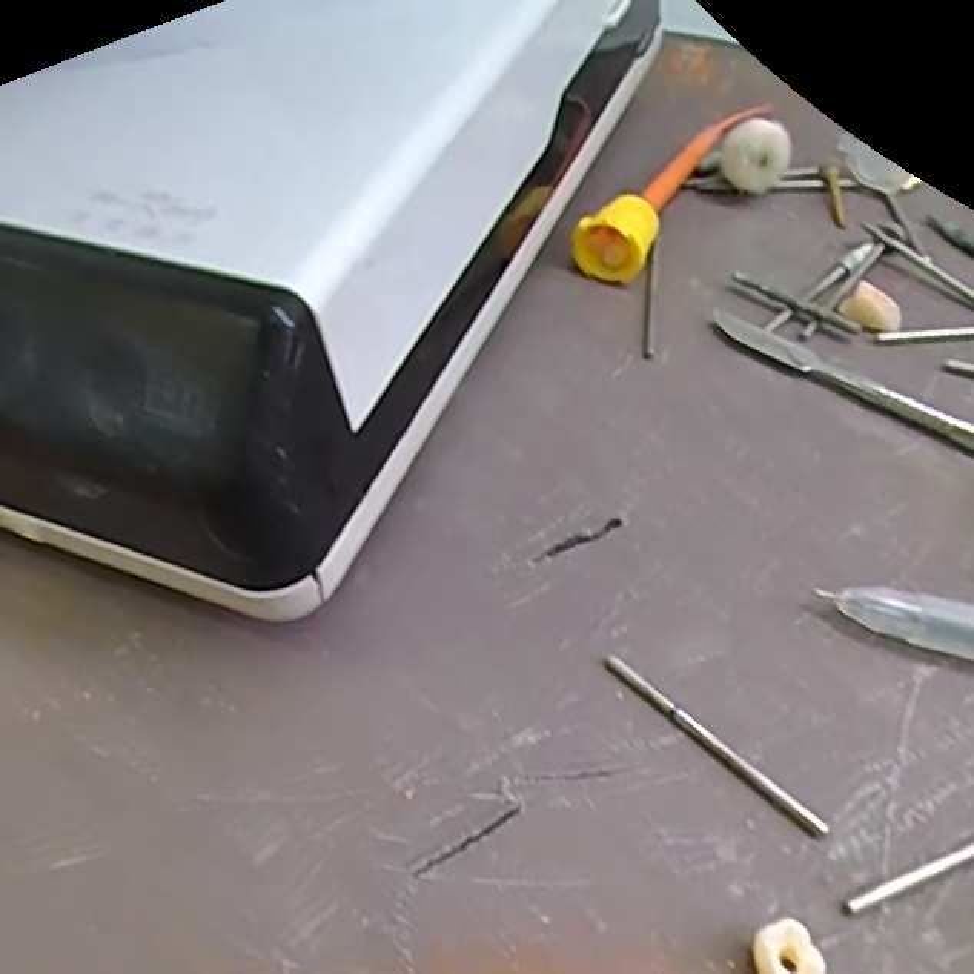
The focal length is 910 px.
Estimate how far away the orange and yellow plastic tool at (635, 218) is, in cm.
24.2
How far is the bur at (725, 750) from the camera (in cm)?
15.2
